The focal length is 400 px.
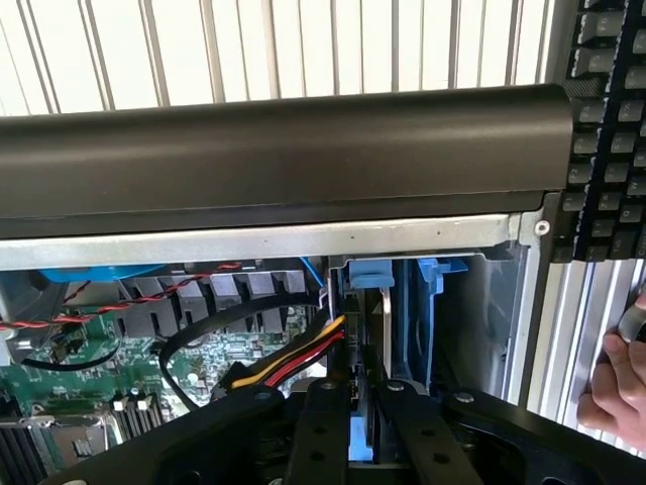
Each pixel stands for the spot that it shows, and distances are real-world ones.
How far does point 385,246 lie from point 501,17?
0.728ft

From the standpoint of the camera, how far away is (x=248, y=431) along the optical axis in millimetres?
92

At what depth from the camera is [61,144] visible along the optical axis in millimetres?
122

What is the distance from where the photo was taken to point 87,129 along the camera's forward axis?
123 mm

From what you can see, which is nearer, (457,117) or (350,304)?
(457,117)

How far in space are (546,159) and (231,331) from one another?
18.3cm

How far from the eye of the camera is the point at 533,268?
0.443ft

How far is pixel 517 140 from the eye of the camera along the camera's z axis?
0.119 meters

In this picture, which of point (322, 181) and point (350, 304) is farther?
point (350, 304)

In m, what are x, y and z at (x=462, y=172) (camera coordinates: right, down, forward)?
(0.043, -0.023, 0.122)

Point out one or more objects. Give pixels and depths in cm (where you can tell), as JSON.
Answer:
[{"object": "keyboard", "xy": [610, 131], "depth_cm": 24.9}, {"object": "disk", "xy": [361, 443]}]

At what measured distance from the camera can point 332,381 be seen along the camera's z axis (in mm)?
110

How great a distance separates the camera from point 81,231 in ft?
0.429

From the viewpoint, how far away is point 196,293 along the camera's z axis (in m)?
0.221

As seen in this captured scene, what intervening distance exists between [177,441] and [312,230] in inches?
2.82

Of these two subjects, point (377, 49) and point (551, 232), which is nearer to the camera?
point (551, 232)

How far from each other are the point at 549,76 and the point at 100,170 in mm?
278

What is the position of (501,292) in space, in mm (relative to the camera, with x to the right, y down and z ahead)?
(75, 19, 167)
